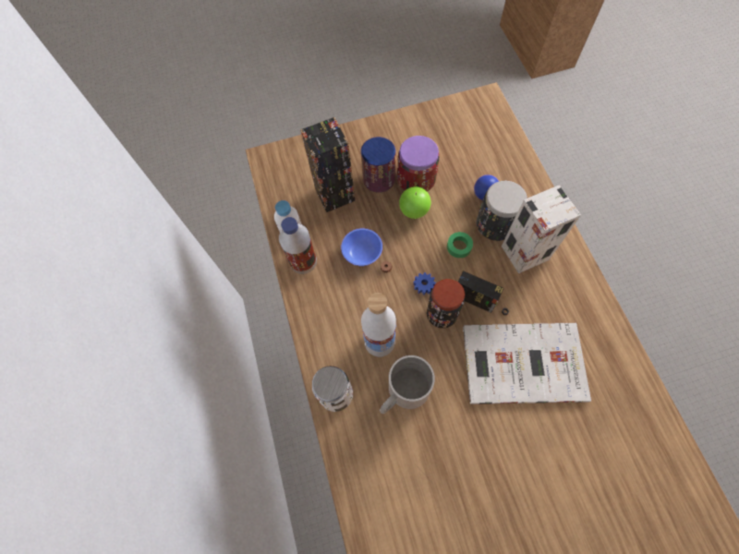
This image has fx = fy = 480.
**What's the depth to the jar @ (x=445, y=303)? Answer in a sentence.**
The distance between the camera and the jar @ (x=445, y=303) comes out to 0.861 metres.

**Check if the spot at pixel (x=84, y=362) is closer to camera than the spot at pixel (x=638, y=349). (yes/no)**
Yes

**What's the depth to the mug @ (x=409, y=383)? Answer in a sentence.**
From the lens, the mug @ (x=409, y=383) is about 0.920 metres away.

